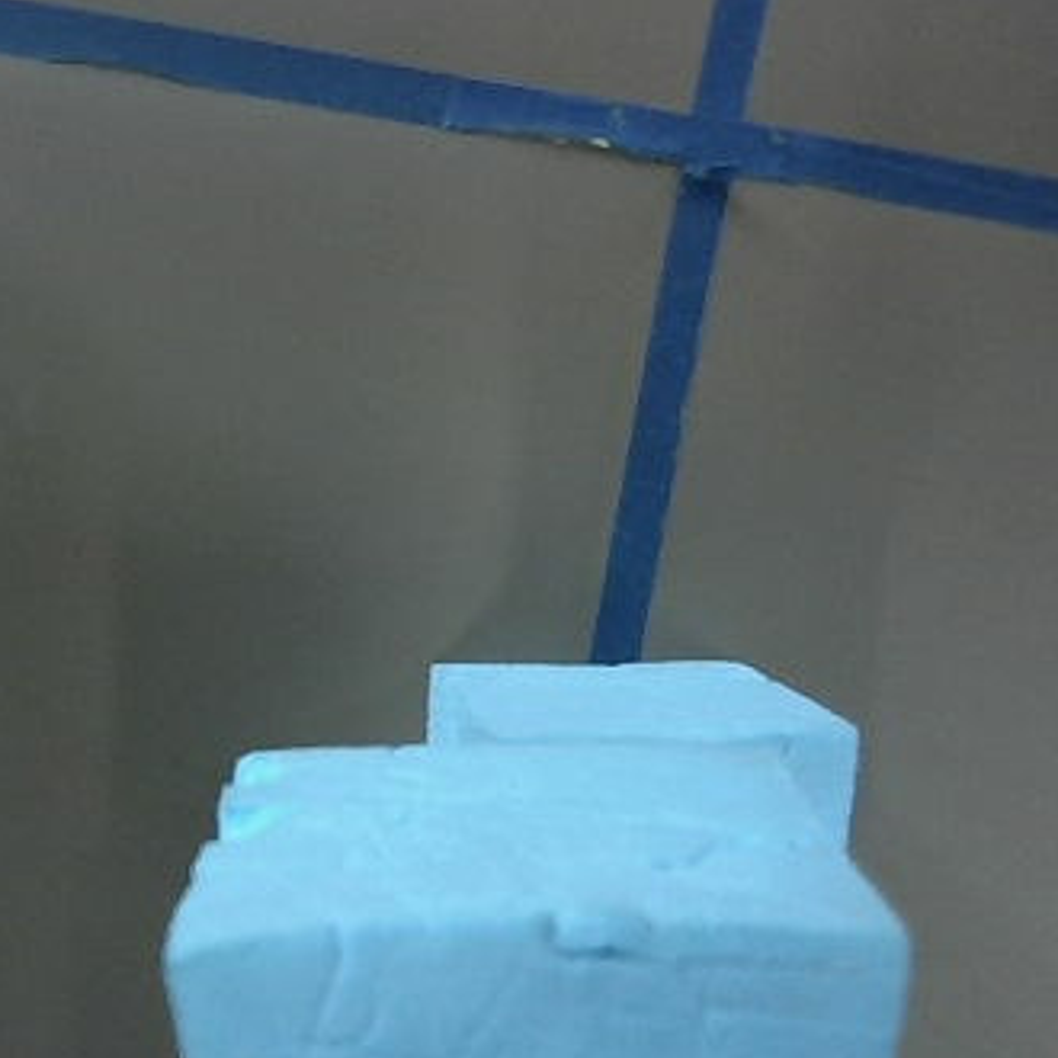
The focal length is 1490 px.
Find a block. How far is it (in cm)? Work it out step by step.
Location: (540, 1008)
Opposite edges: (171, 997), (902, 997)
Size in pixels = 902 - 171 = 731 px
Actual size ≈ 6.0 cm
Distance = focal length * actual size / size in pixels = 1490 * 6.0 / 731 = 12.2 cm
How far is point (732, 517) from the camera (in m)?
0.29
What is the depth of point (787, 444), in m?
0.29
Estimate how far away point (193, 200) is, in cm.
26.9
